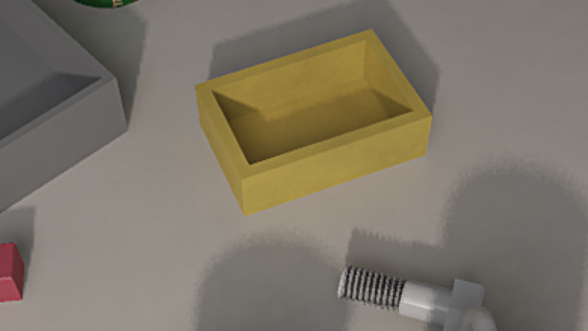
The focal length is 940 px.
Straight-line distance, the spot at (455, 46) to the bolt at (413, 296) in m?
~0.216 meters
How far does the camera sit from the spot at (12, 271) in m?
~0.505 meters
Find the distance between the bolt at (413, 296) and the camera. Measure in m.
~0.494 meters
The spot at (495, 106) — depth in m?
~0.610 meters
Which of the two, the spot at (120, 263) or the spot at (420, 5), is further from the camera?
The spot at (420, 5)
What's the distance from my viewpoint to the spot at (34, 100) in m?
~0.614 meters
Find the depth of the spot at (455, 46). Measure in m.
~0.645 meters
the depth at the spot at (431, 228) in m?
~0.551 meters
